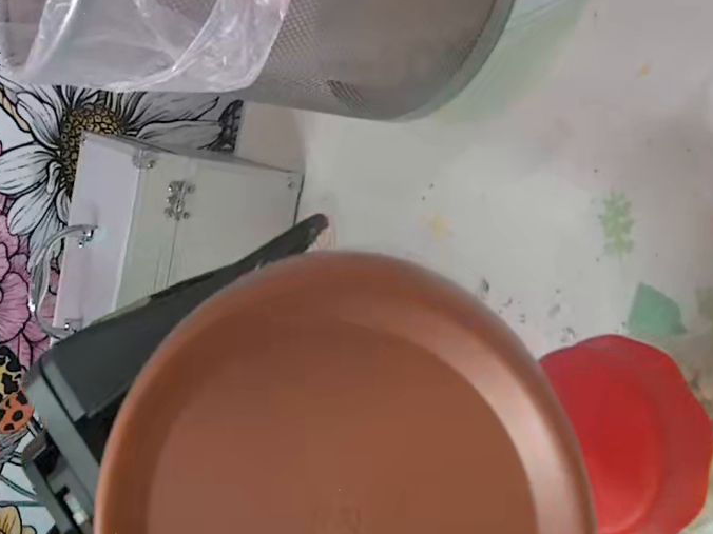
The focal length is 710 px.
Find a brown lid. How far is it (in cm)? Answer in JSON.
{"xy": [346, 515], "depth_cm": 10.5}
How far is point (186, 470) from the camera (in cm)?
10.9
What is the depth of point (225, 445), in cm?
10.9
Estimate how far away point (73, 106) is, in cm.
73.3
